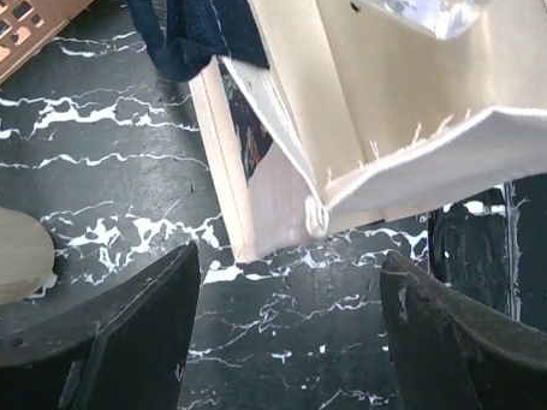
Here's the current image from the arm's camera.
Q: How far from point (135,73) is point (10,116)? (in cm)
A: 10.3 cm.
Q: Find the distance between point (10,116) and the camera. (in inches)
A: 14.9 in.
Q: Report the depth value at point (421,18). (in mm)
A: 187 mm.
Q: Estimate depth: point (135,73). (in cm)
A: 39.3 cm.
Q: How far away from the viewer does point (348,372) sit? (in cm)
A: 39.2 cm.
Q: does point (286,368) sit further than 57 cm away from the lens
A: No.
